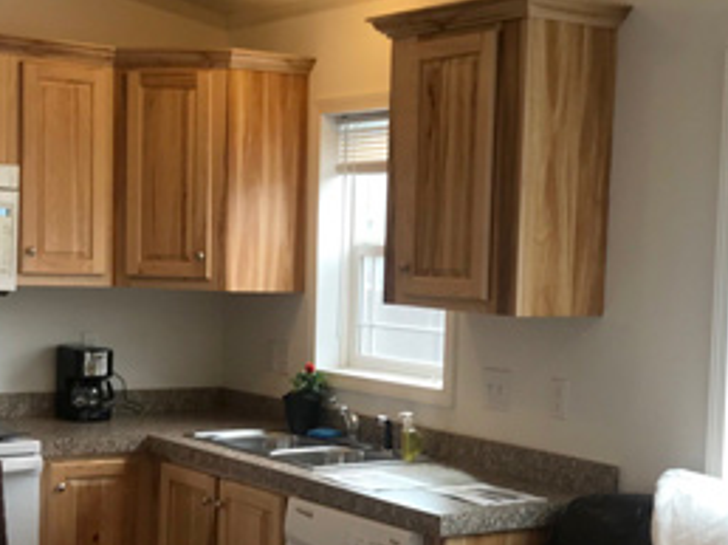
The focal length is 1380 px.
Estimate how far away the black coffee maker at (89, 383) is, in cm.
479.7
